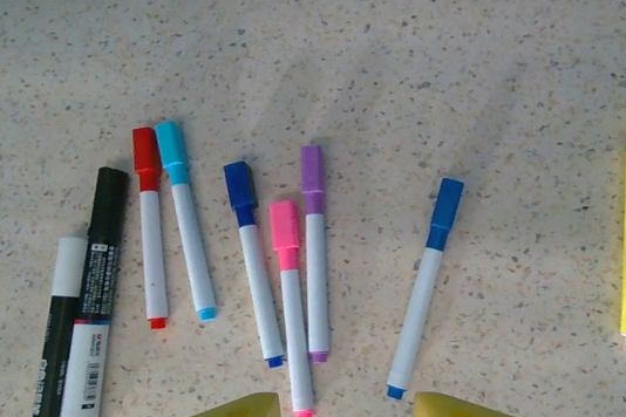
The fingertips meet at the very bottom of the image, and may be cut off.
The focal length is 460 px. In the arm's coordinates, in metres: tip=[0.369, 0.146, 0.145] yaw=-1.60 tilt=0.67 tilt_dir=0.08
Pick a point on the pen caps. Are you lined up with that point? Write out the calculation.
Pen caps: pixel (284, 220)
Spot straight below the gripper: (369, 374)
Offset right in the picture: about -0.040 m
Offset up in the picture: about 0.075 m
Picture right, in the arm's axes = (cos(yaw), sin(yaw)) = (cos(-1.60), sin(-1.60)) = (-0.029, -1.000)
Picture up, in the arm's axes = (-sin(yaw), cos(yaw)) = (1.000, -0.029)
Move = offset right * picture right + offset up * picture up = -0.040 * (-0.029, -1.000) + 0.075 * (1.000, -0.029) = (0.076, 0.038) m
Target = tip + move = (0.369, 0.146) + (0.076, 0.038) = (0.445, 0.184) m
Distance to move = sqrt(0.076^2 + 0.038^2) = 0.085 m
Lined up (within 0.02 m)? 0.085 >= 0.02, so no
